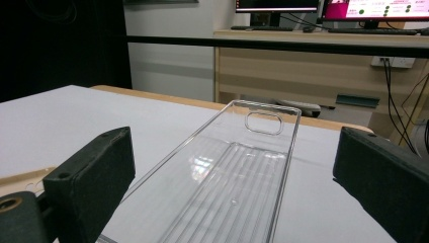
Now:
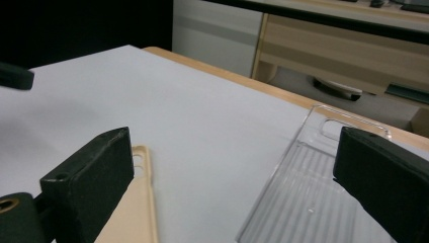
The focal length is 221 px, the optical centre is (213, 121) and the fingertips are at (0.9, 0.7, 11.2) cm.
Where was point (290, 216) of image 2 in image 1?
[211, 209]
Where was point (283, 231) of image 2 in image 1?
[200, 224]
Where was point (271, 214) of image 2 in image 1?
[190, 211]
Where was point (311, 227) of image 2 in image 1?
[231, 216]
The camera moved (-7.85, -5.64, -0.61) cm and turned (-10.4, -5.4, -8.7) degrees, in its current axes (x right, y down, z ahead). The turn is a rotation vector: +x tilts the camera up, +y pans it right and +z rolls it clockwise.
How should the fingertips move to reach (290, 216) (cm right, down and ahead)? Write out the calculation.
In image 1: (211, 209)
Lens distortion: small
Without the rotation = (211, 209) rotated by (10.4, 5.4, 8.7) degrees = (222, 166)
Shift in x = 222 - 290 = -68 px
Pixels from centre = 222 - 213 = 9 px
Depth = (focal length * move right - pixels from centre * move ahead) / shift = (221 * (-7.85) - 9 * (-0.61)) / (-68) = (-1734.85 - (-5.49)) / (-68) = -1729.36 / (-68) = 25.4 cm
Right of the camera: about 8.9 cm
Down from the camera: about 11.0 cm
From the fingertips = (right, down, depth) - fingertips = (8.9, 11.0, 25.4) - (0.9, 0.7, 11.2) = (8.0, 10.3, 14.2) cm
Between the fingers? no
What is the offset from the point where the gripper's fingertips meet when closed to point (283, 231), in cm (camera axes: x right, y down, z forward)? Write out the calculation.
In image 1: (200, 224)
Lens distortion: small
Without the rotation = (200, 224) rotated by (10.4, 5.4, 8.7) degrees = (209, 177)
Shift in x = 209 - 283 = -74 px
Pixels from centre = 209 - 213 = -4 px
Depth = (focal length * move right - pixels from centre * move ahead) / shift = (221 * (-7.85) - (-4) * (-0.61)) / (-74) = (-1734.85 - 2.44) / (-74) = -1737.29 / (-74) = 23.5 cm
Right of the camera: about 7.5 cm
Down from the camera: about 11.9 cm
From the fingertips = (right, down, depth) - fingertips = (7.5, 11.9, 23.5) - (0.9, 0.7, 11.2) = (6.6, 11.2, 12.3) cm
Between the fingers? no
